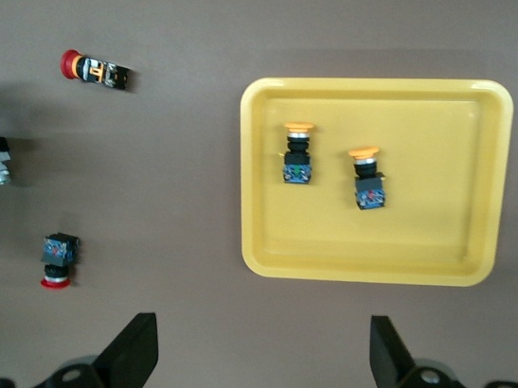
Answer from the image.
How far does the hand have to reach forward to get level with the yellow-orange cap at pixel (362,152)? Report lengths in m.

0.306 m

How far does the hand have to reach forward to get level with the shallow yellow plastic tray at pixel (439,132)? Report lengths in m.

0.323 m

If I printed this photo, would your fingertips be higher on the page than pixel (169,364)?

yes

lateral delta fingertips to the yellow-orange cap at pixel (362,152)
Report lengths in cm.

10.1 cm right

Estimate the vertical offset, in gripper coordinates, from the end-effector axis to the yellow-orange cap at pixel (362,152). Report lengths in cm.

7.4 cm up

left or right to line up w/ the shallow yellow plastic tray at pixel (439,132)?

right

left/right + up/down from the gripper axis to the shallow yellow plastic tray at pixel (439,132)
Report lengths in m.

0.206 m right, 0.099 m up

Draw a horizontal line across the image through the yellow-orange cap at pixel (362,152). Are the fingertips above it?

no

